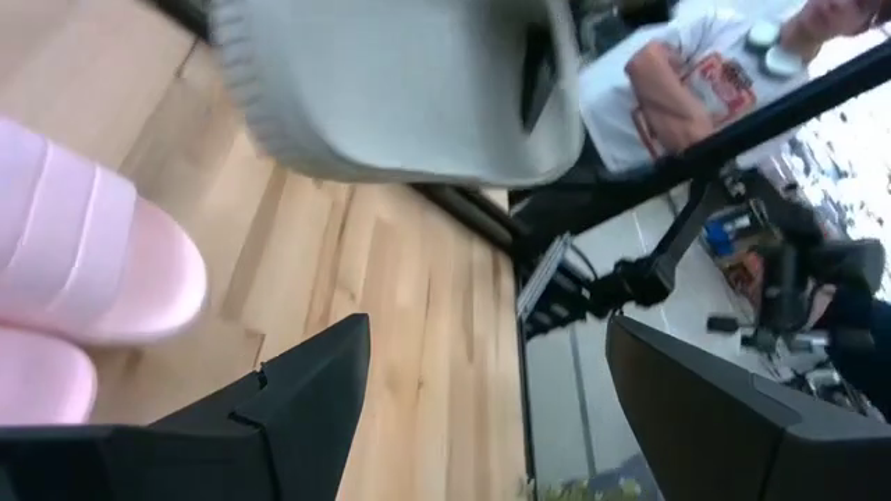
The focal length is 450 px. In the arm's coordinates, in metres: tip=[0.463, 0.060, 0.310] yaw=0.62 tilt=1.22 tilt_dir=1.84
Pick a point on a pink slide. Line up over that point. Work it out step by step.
Pink slide: at (103, 273)
Going straight down, the gripper lands: below the picture
Error right in the picture ≈ -0.080 m
Error up in the picture ≈ 0.091 m
Picture right, in the arm's axes = (cos(yaw), sin(yaw)) = (cos(0.62), sin(0.62)) = (0.814, 0.581)
Picture up, in the arm's axes = (-sin(yaw), cos(yaw)) = (-0.581, 0.814)
Move = error right × picture right + error up × picture up = -0.080 × (0.814, 0.581) + 0.091 × (-0.581, 0.814) = (-0.118, 0.028) m
Target = tip + move = (0.463, 0.060) + (-0.118, 0.028) = (0.345, 0.088) m
Length of the move = √((-0.118)² + 0.028²) = 0.121 m
Lined up already (within 0.02 m)? 0.121 ≥ 0.02, so no
